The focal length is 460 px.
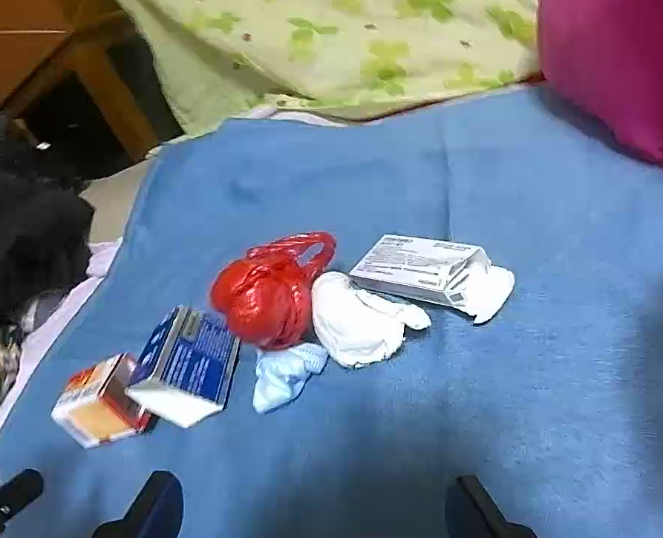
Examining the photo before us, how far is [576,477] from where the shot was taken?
17.1cm

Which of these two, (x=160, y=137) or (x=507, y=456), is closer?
(x=507, y=456)

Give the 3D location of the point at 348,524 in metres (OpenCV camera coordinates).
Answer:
(0.010, 0.124, 0.198)

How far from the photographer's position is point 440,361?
25.8 cm

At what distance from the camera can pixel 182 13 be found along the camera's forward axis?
2.815 feet

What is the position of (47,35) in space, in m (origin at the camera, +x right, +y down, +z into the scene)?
(-0.647, -0.597, 0.830)

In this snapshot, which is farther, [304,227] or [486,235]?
[304,227]

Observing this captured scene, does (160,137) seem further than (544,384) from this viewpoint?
Yes

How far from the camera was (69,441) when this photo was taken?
0.349 m

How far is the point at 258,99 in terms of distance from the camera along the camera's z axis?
3.280ft

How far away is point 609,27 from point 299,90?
634mm

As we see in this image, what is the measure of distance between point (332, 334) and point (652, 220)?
0.845 feet

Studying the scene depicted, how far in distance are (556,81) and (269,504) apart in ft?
1.830

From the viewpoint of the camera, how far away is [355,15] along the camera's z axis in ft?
2.717

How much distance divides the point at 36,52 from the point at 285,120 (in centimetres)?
71.4

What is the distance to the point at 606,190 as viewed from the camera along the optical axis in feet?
1.084

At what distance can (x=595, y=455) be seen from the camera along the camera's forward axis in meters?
0.175
